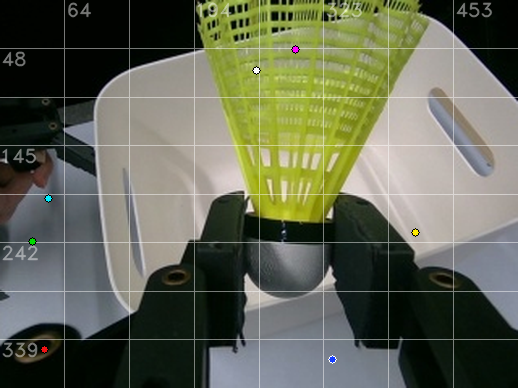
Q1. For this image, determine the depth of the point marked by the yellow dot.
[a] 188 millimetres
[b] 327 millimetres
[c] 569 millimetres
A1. b

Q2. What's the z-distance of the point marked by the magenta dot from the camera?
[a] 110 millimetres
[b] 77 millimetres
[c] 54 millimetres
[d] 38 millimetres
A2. b

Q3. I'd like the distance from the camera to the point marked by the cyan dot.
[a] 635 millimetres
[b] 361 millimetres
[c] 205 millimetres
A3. b

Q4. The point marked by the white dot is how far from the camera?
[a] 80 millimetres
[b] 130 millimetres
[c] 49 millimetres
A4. a

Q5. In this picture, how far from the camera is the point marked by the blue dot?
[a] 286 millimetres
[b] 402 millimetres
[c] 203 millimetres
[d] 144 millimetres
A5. a

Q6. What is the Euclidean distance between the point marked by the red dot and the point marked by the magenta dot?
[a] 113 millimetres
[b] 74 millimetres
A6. b

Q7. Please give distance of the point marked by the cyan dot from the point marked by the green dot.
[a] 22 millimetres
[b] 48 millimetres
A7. b

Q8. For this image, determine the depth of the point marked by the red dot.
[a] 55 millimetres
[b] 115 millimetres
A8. a

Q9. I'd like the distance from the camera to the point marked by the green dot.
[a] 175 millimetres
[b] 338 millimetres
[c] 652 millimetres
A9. b

